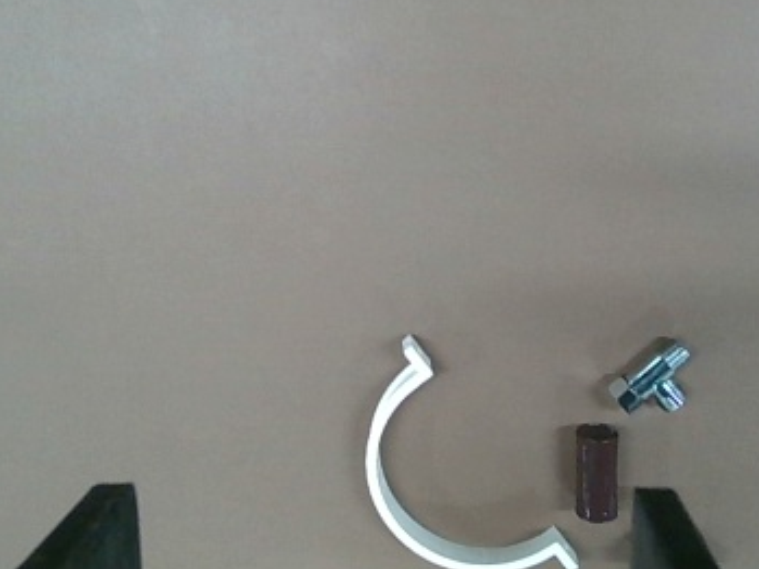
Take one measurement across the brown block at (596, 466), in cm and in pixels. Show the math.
True size ≈ 6.7 cm
Opposite edges: (596, 424), (596, 522)
Size in the image = 522 − 424 = 98 px
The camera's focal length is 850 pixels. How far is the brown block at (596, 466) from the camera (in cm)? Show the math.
Distance from the camera = focal length × true size ÷ size in the image = 850 × 6.7 ÷ 98 = 58.1 cm
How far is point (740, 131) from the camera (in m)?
0.562
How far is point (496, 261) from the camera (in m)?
0.577
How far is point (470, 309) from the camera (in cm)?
58.2
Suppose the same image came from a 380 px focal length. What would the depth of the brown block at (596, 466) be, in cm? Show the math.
Distance from the camera = focal length × true size ÷ size in the image = 380 × 6.7 ÷ 98 = 26.0 cm
